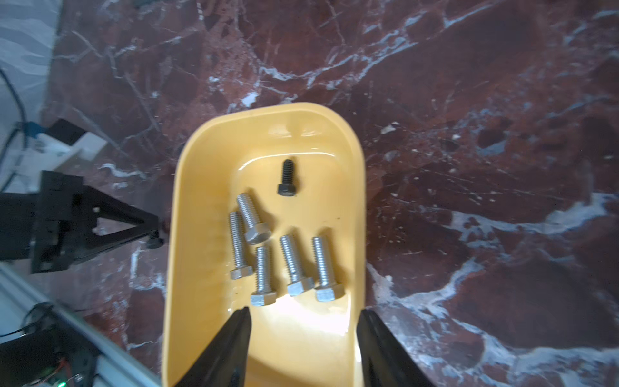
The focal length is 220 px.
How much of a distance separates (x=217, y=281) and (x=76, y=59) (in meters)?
0.521

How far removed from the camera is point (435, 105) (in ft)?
0.592

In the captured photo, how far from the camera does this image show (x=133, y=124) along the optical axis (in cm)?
33.7

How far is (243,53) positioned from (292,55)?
67 millimetres

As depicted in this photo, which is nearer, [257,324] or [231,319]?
[231,319]

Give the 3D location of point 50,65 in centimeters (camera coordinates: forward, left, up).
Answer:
(46.7, 54.1, 25.9)

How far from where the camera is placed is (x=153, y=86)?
1.063 ft

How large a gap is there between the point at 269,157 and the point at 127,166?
254 mm

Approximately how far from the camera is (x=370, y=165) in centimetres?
19.7

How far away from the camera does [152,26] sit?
33.7cm

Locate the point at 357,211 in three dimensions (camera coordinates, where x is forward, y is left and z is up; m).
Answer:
(0.132, -0.034, -0.009)

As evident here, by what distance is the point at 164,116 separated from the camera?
30.9 centimetres

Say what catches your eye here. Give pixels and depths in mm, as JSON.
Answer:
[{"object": "yellow storage box", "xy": [201, 267], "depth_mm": 214}]

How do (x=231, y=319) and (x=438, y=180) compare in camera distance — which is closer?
(x=231, y=319)

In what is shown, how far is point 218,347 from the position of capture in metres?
0.070

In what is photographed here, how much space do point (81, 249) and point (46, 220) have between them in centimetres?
3.6

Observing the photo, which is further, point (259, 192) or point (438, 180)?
point (259, 192)

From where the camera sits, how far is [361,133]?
202mm
